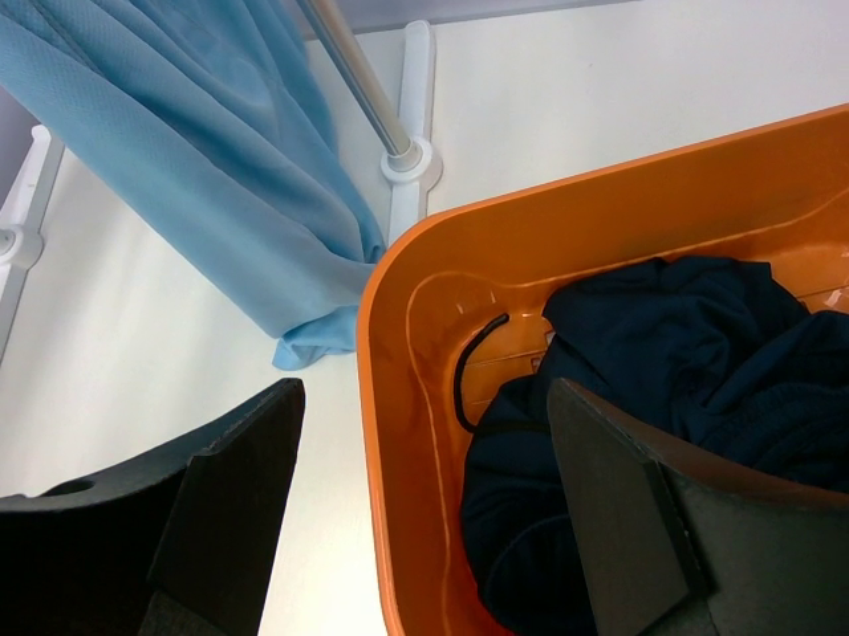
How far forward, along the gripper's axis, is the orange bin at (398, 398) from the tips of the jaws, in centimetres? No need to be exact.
About 9 cm along the axis.
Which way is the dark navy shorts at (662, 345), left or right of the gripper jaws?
I'd say right.
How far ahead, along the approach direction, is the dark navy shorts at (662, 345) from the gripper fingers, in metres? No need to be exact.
That'd be 0.12 m.
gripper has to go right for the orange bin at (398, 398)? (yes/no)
No.
